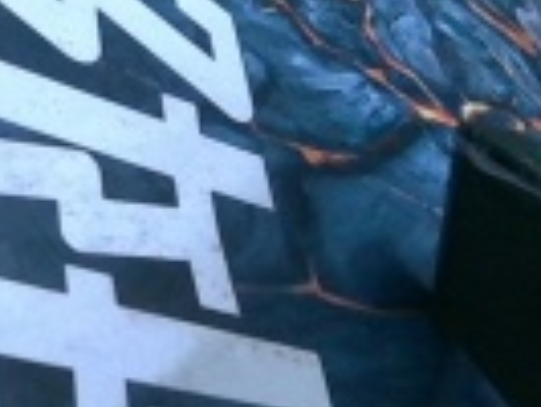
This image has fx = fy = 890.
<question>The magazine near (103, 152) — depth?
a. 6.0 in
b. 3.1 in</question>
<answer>b.</answer>
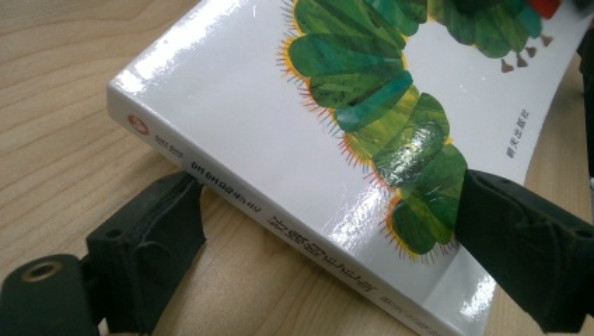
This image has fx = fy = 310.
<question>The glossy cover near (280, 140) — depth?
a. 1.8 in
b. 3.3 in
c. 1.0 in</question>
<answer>b.</answer>
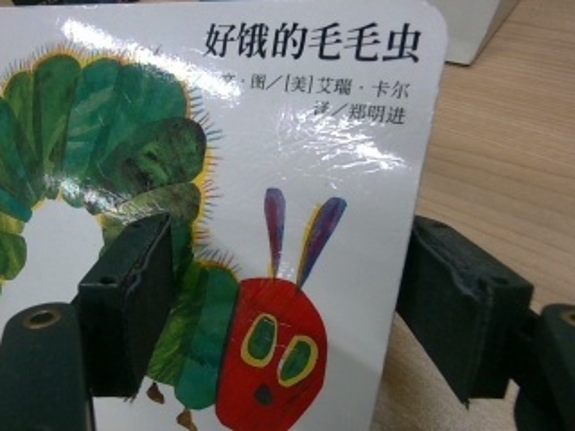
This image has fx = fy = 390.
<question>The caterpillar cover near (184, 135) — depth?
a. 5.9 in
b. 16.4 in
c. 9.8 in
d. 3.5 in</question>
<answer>d.</answer>
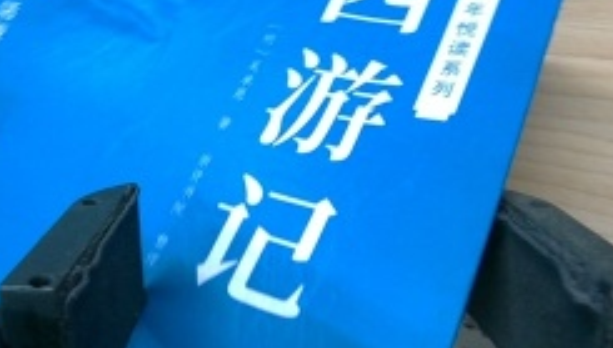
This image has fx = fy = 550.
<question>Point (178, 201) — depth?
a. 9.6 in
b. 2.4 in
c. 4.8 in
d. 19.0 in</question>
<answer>c.</answer>
